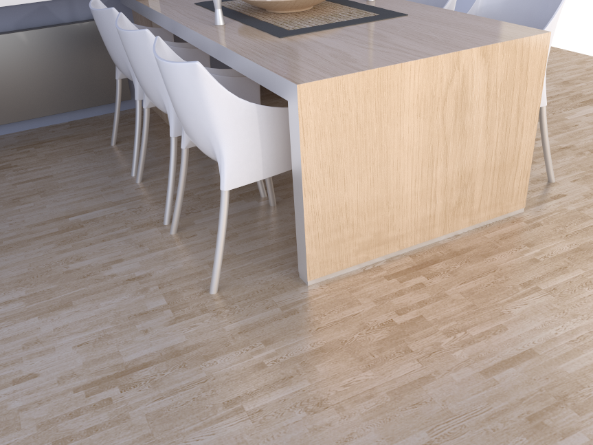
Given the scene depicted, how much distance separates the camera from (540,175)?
2.78 meters

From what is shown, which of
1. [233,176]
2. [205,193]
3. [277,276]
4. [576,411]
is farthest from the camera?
[205,193]

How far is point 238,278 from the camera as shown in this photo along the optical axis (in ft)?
7.21

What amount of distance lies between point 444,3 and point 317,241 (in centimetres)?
159

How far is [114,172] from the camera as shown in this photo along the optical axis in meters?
3.07

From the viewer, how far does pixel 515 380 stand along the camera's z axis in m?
1.70

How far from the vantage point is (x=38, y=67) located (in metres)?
3.52

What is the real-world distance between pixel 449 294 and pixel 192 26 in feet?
5.05

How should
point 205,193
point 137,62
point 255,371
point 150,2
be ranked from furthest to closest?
point 150,2
point 205,193
point 137,62
point 255,371

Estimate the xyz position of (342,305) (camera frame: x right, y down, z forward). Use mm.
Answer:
(153, 276, 2025)

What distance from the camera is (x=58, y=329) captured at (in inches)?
78.5

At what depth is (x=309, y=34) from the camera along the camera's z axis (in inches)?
92.0

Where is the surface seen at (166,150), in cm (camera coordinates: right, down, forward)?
(-71, -39, 330)

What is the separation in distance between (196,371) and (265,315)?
1.04ft

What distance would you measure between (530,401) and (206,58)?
6.61 feet

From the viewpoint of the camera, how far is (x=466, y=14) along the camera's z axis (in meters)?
2.47

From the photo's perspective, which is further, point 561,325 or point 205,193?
point 205,193

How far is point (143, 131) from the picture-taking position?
2837 mm

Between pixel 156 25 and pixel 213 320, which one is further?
pixel 156 25

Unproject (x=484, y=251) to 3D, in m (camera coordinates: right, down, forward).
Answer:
(0.70, 0.11, 2.26)

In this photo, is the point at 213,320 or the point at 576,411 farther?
the point at 213,320

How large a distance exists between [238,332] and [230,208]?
85 centimetres

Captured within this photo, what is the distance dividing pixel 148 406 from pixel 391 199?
41.5 inches
